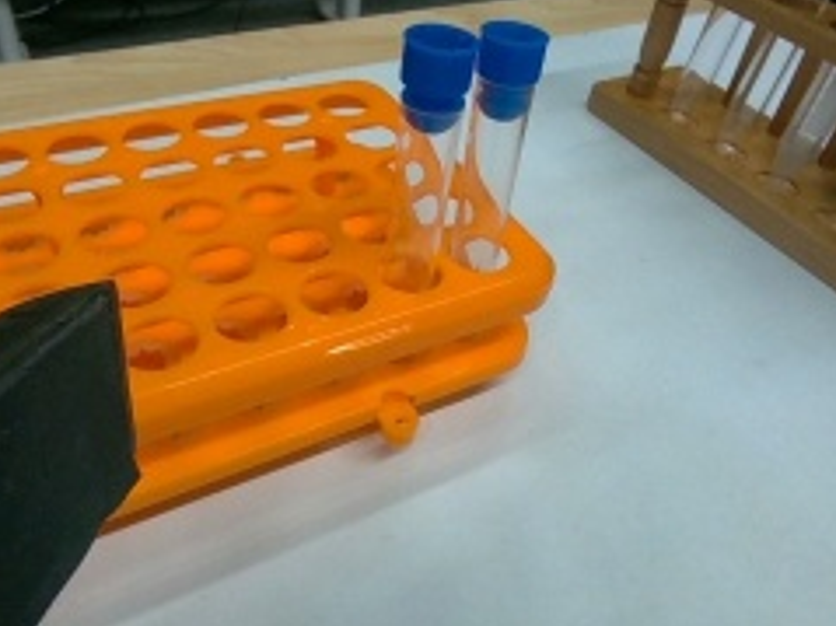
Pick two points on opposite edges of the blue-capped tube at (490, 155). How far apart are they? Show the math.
Real size ≈ 6.7 cm
Opposite edges: (469, 268), (517, 21)
Apparent size = √((517 − 469)² + (268 − 21)²) = 252 px
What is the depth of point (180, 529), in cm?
19.5
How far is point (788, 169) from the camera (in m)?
0.329
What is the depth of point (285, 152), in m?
0.244
